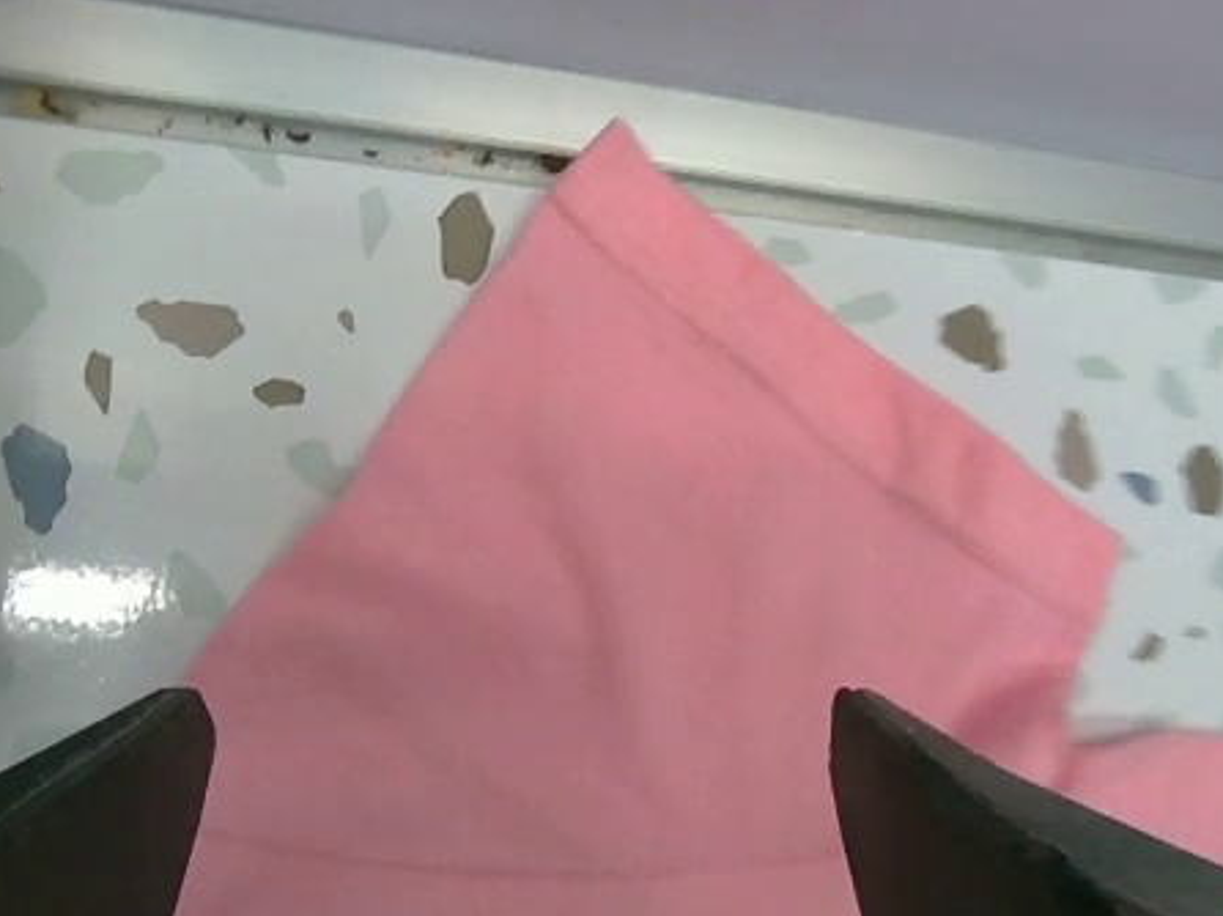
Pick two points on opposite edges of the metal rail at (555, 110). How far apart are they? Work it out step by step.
Physical size ≈ 1.8 cm
Edge pixels: (549, 152), (561, 73)
Apparent size = √((561 − 549)² + (152 − 73)²) = 80 px
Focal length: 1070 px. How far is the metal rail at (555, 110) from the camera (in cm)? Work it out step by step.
Depth = focal length × physical size ÷ apparent size = 1070 × 1.8 ÷ 80 = 24.1 cm
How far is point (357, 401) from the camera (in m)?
0.230
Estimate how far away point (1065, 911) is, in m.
0.079
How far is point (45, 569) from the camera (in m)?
0.214
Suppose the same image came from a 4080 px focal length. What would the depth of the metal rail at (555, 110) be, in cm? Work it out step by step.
Depth = focal length × physical size ÷ apparent size = 4080 × 1.8 ÷ 80 = 91.8 cm
